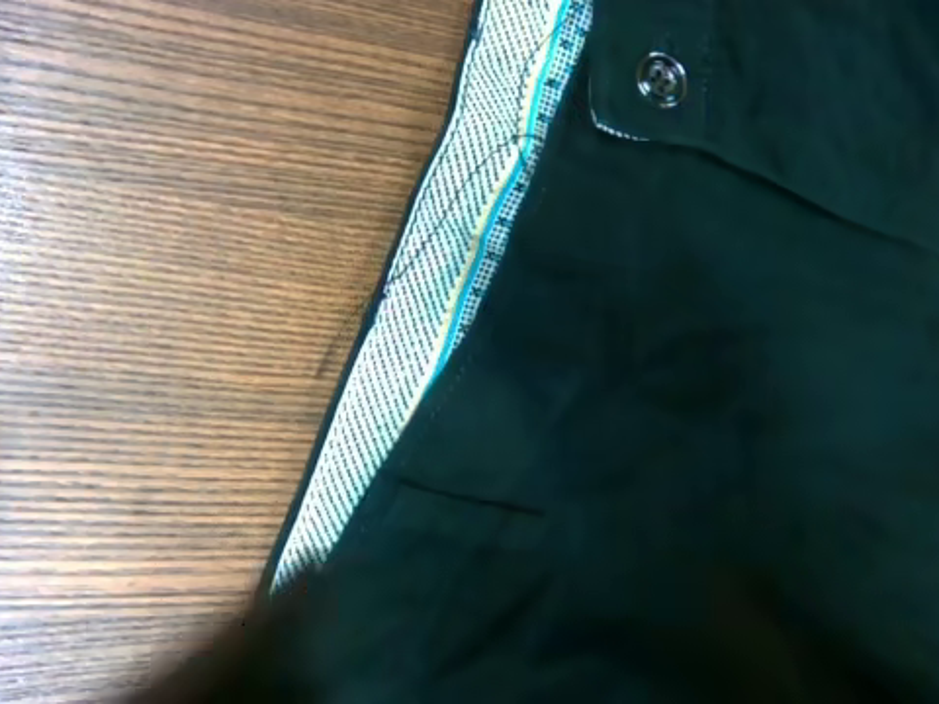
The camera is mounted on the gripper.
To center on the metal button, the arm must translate right.
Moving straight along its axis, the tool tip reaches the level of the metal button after twelve centimetres.
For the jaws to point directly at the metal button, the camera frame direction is up.
